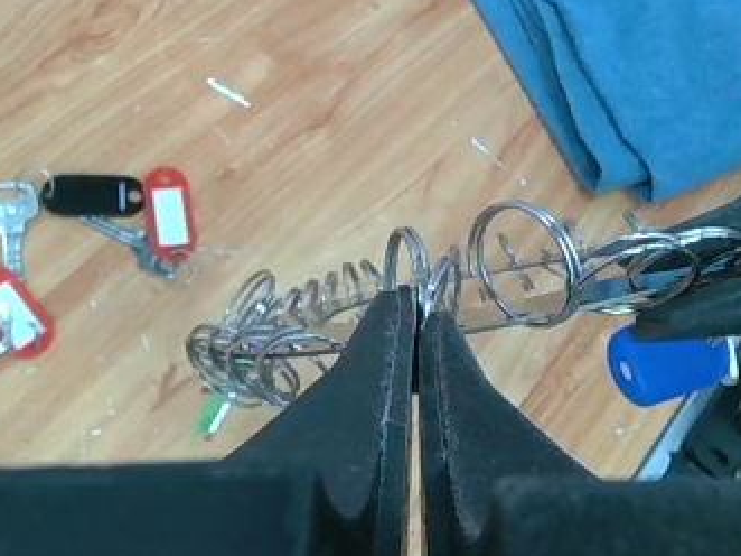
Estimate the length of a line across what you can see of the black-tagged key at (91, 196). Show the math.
Real span ≈ 4.6 cm
Edges: (41, 196), (142, 196)
Apparent span = 142 − 41 = 101 px
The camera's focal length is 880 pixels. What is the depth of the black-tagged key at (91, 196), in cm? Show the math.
Distance from the camera = focal length × real span / apparent span = 880 × 4.6 / 101 = 40.1 cm
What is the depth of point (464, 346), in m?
0.12
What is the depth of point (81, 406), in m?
0.39
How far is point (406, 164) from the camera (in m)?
0.48
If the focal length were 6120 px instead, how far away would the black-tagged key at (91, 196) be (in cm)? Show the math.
Distance from the camera = focal length × real span / apparent span = 6120 × 4.6 / 101 = 278.7 cm
